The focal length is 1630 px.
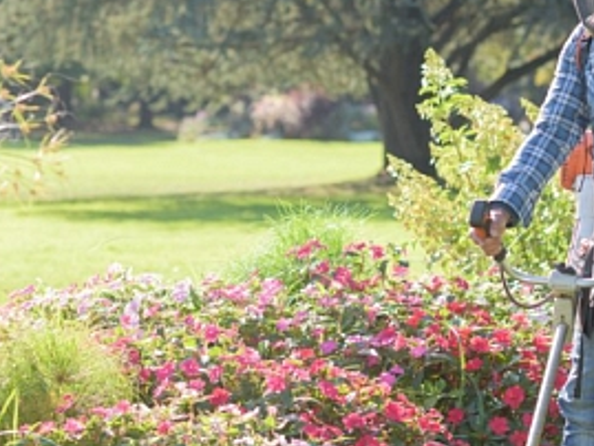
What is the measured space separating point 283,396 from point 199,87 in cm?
1954

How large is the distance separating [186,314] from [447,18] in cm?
1528

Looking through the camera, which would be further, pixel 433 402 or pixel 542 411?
pixel 433 402

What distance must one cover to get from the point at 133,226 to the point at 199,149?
20.7m

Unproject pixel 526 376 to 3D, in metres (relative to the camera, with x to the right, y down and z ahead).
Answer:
(0.76, 0.51, 5.33)

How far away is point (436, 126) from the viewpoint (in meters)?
7.01

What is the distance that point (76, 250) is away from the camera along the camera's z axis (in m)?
14.0

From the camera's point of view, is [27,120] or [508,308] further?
[508,308]

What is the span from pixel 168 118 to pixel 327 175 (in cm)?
2431

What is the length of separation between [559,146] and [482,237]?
0.41m

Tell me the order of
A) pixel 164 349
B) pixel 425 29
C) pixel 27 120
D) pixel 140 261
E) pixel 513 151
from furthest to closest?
pixel 425 29 → pixel 140 261 → pixel 513 151 → pixel 164 349 → pixel 27 120

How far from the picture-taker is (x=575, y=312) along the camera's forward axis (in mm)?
3998

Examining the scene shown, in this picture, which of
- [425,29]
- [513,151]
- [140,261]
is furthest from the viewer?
[425,29]

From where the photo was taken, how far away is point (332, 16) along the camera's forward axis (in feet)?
64.1

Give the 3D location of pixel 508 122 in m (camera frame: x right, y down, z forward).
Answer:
(0.93, -0.44, 7.14)

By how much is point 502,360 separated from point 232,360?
97 centimetres

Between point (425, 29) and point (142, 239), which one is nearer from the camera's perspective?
point (142, 239)

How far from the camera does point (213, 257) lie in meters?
13.1

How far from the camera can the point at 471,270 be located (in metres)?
6.86

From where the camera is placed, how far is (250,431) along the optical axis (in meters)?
4.44

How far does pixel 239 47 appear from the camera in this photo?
2047 cm

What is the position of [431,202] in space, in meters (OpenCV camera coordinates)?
(0.58, -0.09, 7.05)

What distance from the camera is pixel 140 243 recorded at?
47.7 ft
